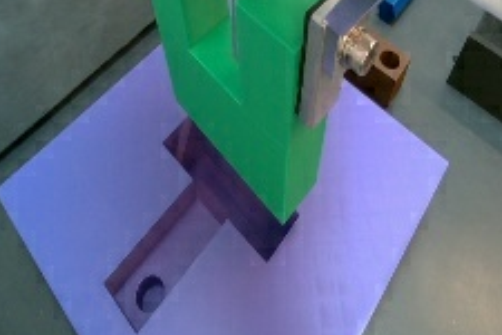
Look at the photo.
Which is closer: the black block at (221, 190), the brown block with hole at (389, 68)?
black block
